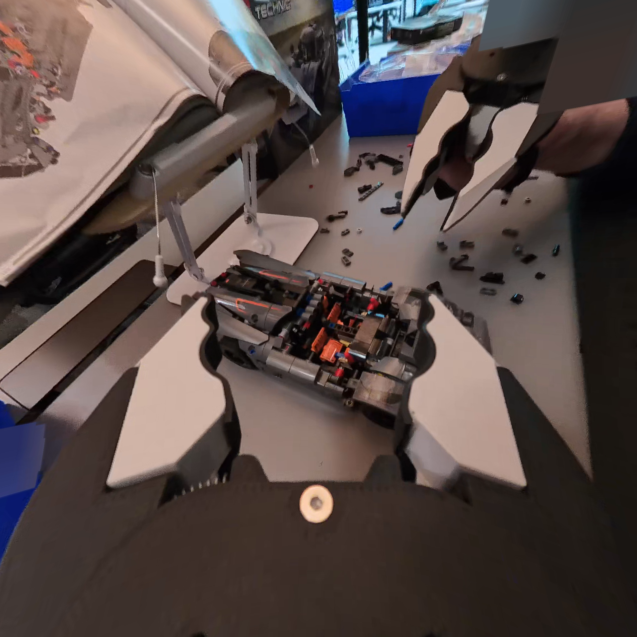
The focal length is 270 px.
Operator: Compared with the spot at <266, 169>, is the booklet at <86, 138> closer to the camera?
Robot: Yes.
